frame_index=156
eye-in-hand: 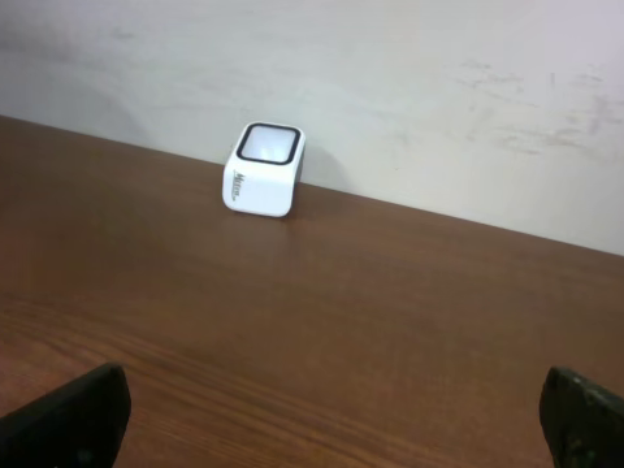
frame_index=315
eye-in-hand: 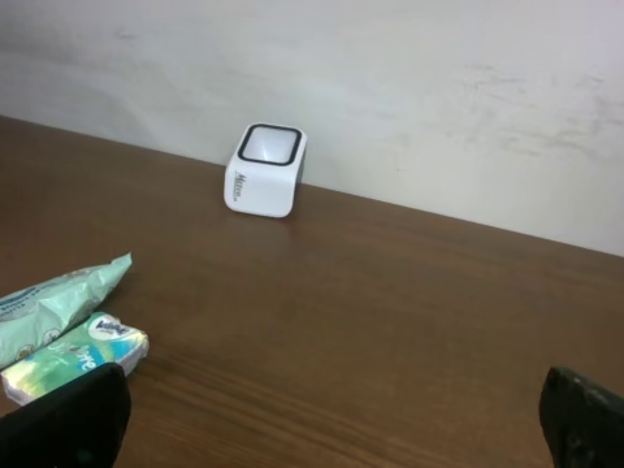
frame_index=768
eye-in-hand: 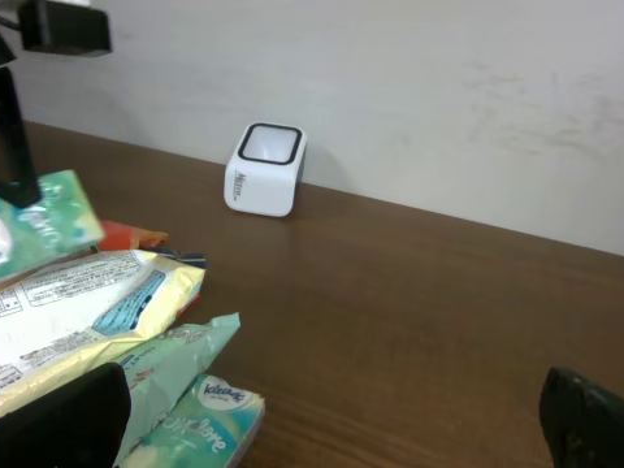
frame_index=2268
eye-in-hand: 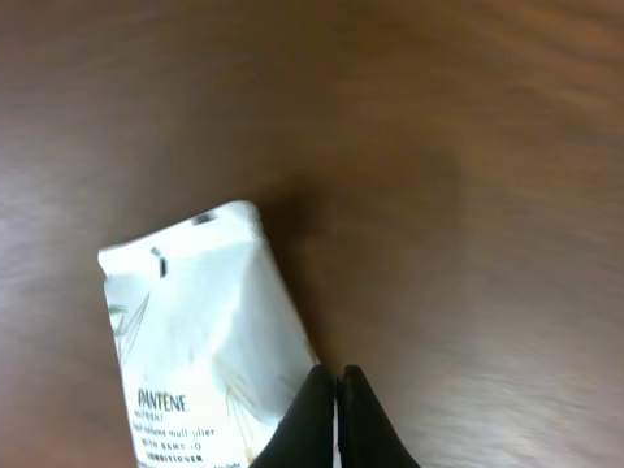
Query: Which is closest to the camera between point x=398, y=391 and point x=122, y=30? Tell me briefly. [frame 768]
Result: Point x=398, y=391 sits closer.
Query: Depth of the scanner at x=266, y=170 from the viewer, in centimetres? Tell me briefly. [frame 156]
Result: It's roughly 53.4cm from the lens.
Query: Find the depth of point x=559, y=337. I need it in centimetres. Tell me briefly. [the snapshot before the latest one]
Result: That's 39.3cm.
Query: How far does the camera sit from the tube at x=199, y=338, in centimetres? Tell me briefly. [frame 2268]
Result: Roughly 14.3cm.
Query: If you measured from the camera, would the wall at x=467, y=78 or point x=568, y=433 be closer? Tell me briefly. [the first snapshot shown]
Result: Point x=568, y=433 is nearer.
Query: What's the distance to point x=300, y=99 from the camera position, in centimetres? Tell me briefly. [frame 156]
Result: It's about 61.4cm away.
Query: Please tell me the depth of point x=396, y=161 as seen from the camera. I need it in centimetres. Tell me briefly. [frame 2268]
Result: Approximately 11.8cm.
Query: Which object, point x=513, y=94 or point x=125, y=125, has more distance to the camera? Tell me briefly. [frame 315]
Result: That's point x=125, y=125.
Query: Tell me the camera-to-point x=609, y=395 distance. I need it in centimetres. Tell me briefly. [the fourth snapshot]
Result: Estimated at 12.6cm.
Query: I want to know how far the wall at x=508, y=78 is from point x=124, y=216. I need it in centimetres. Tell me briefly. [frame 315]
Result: 50.3cm
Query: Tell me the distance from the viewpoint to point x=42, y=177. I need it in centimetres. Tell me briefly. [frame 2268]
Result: Looks like 13.8cm.
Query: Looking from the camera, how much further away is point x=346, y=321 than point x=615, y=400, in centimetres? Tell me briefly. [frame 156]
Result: By about 31.3cm.
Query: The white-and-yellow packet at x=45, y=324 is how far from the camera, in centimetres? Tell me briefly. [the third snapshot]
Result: I'd estimate 30.1cm.
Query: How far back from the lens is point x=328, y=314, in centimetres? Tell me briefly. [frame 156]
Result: Somewhere near 39.2cm.
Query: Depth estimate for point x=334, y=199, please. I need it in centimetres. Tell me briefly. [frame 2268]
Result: Roughly 12.4cm from the viewpoint.
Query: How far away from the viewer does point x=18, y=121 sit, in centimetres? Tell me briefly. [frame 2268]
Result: It's about 13.4cm away.
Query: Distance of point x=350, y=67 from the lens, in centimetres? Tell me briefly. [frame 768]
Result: Close to 57.1cm.
